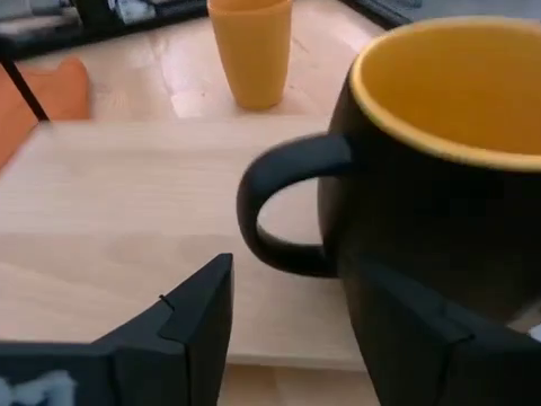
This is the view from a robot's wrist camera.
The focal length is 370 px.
**Question:** What is the Euclidean distance between the surface at 534,378 and the surface at 434,264?
**Answer:** Looks like 7.6 cm.

**Question:** Distance of the surface at 528,160 from the lens?
**Answer:** The depth is 9.4 cm.

**Question:** I want to know how far the surface at 534,378 is from the camera.
**Answer:** The camera is 4.3 cm from the surface at 534,378.

**Question:** distance from camera to the surface at 284,68?
**Answer:** 36.0 cm from the camera.

**Question:** I want to know how far the surface at 18,239 is from the surface at 204,282.
**Answer:** Best guess: 20.5 cm.

**Question:** Please determine whether the surface at 434,264 is closer to the camera than the surface at 18,329. Yes or no?
**Answer:** yes

**Question:** What's the front-to-back distance from the surface at 204,282 to the surface at 18,239, relative to the camera?
**Answer:** About 14.3 cm.

**Question:** Find the real distance, not the image one, between the surface at 528,160 and the surface at 284,68.
**Answer:** It's about 29.8 cm.

